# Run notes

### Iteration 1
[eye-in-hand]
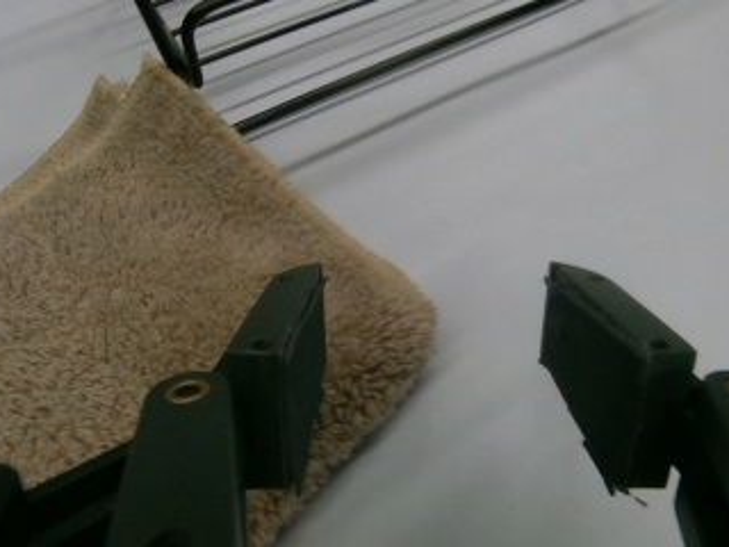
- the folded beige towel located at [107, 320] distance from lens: 14.2 cm.
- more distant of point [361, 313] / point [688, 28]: Point [688, 28].

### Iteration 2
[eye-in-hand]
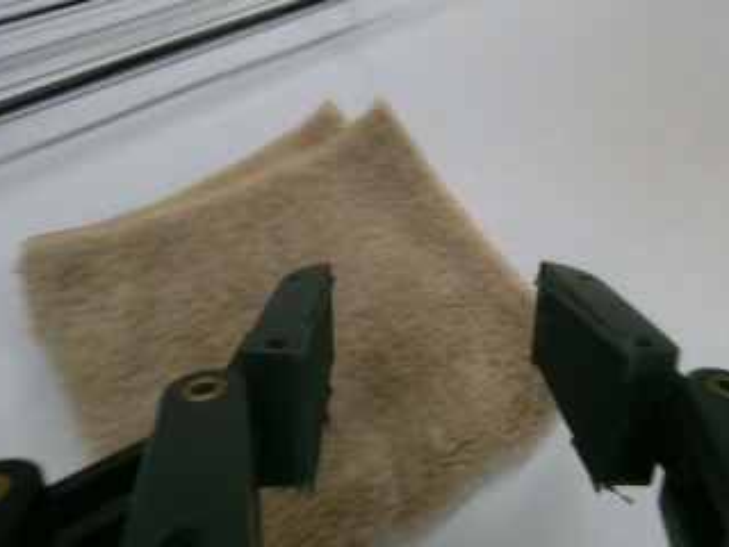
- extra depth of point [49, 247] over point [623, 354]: 9.4 cm.
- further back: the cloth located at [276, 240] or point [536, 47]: Point [536, 47].
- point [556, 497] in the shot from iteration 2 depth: 14.1 cm.

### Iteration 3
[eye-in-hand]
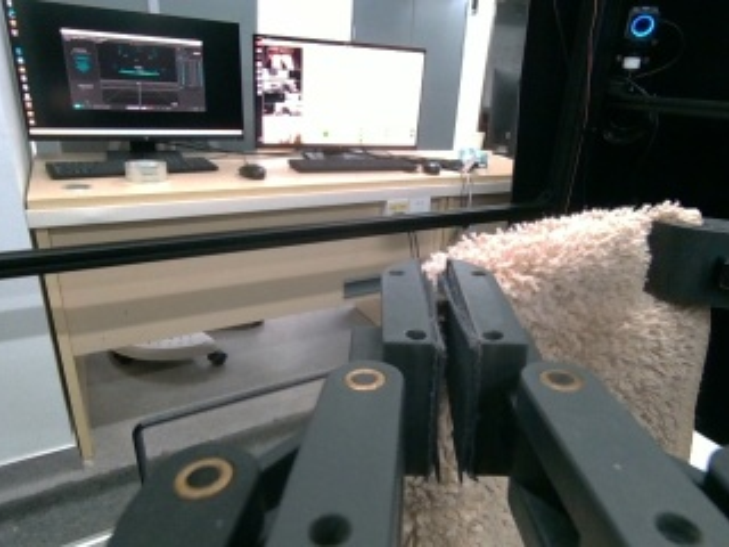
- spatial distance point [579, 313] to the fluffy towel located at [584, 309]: 0.2 cm.
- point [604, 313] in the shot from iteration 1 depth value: 8.0 cm.

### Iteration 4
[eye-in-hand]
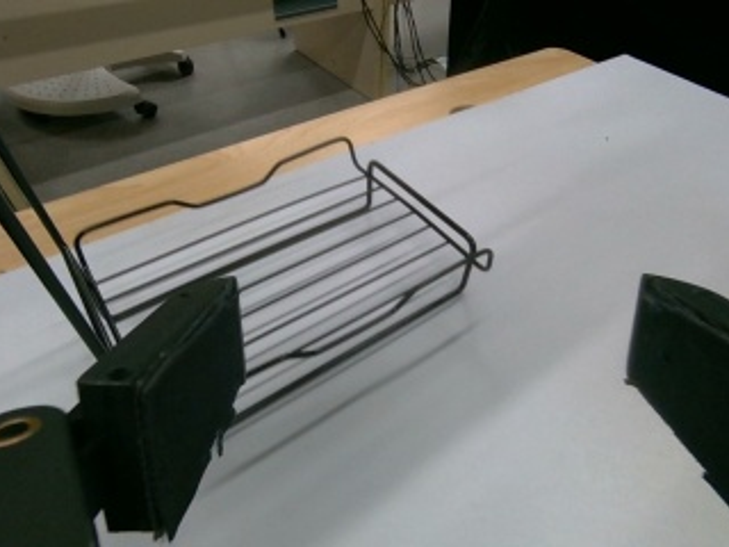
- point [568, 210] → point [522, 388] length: 17.8 cm.
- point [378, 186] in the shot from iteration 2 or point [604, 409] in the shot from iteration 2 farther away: Point [378, 186] in the shot from iteration 2.
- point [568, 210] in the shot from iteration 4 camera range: 39.0 cm.
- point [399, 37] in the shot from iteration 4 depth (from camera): 170.5 cm.
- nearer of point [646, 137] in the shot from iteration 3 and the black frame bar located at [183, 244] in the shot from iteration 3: The black frame bar located at [183, 244] in the shot from iteration 3.
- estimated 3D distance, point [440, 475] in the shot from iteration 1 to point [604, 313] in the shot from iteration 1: 6.8 cm.
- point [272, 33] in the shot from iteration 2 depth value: 24.1 cm.
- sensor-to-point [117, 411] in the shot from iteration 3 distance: 156.9 cm.
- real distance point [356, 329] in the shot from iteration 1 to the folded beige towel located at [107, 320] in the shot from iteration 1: 7.0 cm.
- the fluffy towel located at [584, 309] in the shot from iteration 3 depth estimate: 14.8 cm.
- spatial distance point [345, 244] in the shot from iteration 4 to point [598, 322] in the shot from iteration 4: 17.8 cm.
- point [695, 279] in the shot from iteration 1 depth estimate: 15.0 cm.
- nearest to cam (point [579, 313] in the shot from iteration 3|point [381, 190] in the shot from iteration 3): Point [579, 313] in the shot from iteration 3.
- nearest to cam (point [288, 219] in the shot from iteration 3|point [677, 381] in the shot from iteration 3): Point [677, 381] in the shot from iteration 3.
